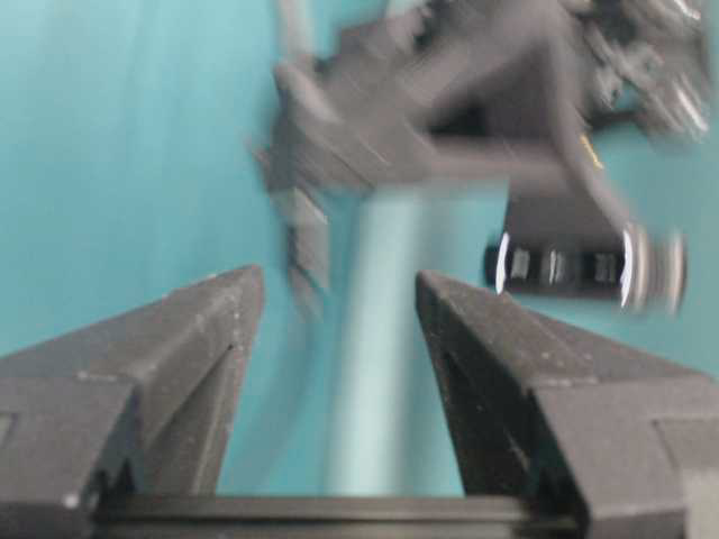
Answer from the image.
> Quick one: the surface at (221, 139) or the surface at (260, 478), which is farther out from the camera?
The surface at (260, 478) is the more distant one.
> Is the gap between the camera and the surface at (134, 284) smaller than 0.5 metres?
Yes.
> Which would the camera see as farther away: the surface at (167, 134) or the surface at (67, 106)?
The surface at (167, 134) is the more distant one.
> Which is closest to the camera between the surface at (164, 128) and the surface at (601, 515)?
I'd say the surface at (601, 515).
